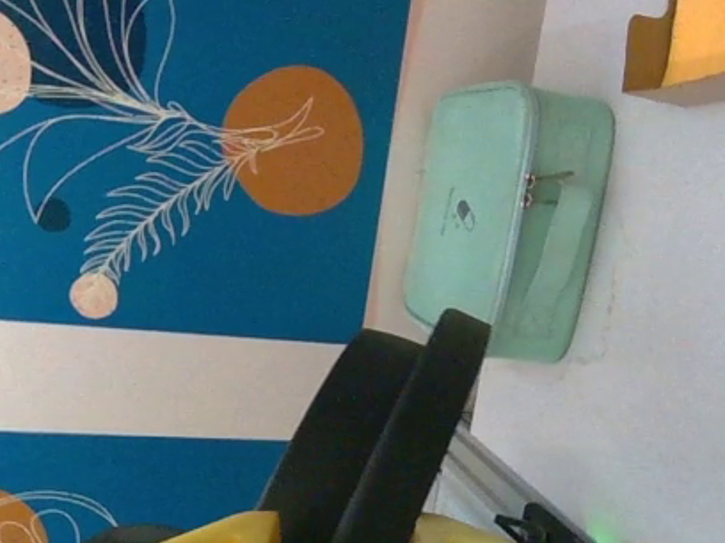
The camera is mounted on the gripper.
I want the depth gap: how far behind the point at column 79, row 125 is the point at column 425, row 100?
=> 4.3 inches
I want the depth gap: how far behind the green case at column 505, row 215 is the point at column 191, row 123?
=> 4.4 inches
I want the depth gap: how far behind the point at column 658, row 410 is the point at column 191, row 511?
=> 10.2 inches
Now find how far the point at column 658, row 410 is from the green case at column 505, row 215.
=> 8.0 inches
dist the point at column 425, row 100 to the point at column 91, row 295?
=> 16.9 inches
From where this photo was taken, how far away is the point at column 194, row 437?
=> 31.1 inches
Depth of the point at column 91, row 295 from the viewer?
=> 28.8 inches
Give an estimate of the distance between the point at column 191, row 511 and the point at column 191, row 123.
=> 17.6 inches
